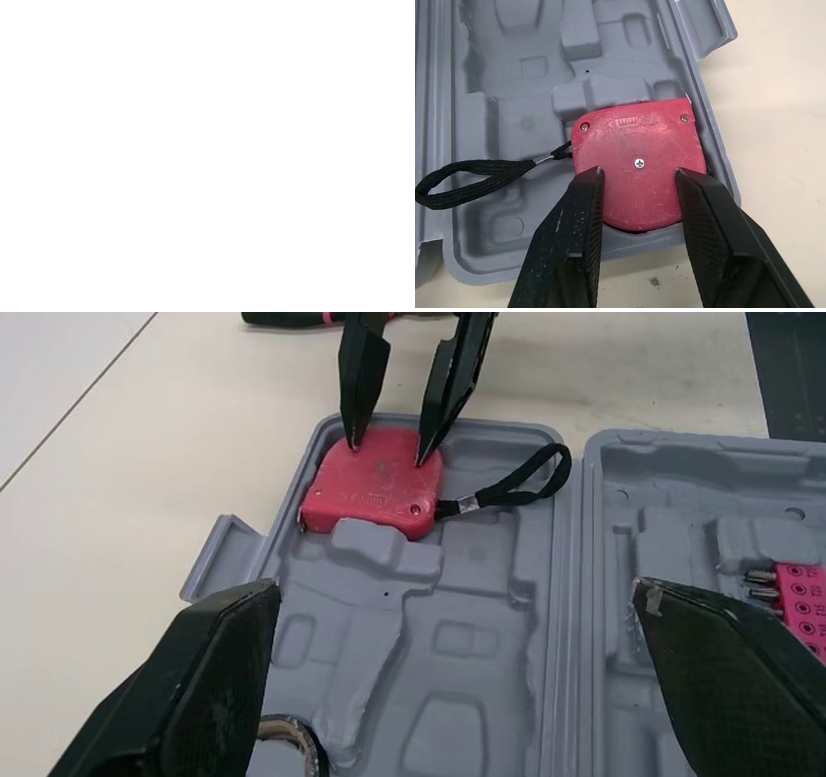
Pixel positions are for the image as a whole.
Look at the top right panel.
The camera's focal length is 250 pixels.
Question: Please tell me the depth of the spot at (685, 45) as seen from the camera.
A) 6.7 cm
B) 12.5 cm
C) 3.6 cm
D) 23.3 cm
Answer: B) 12.5 cm

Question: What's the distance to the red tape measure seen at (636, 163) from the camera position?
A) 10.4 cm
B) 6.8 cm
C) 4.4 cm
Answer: A) 10.4 cm

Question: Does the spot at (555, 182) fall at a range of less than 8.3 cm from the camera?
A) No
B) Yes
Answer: A) No

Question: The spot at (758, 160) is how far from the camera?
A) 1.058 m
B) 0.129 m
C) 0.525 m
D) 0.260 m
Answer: B) 0.129 m

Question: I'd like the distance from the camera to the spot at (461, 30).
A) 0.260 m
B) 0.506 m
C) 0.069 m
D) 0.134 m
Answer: D) 0.134 m

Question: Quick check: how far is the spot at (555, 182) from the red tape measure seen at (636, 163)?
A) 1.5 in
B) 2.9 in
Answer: A) 1.5 in

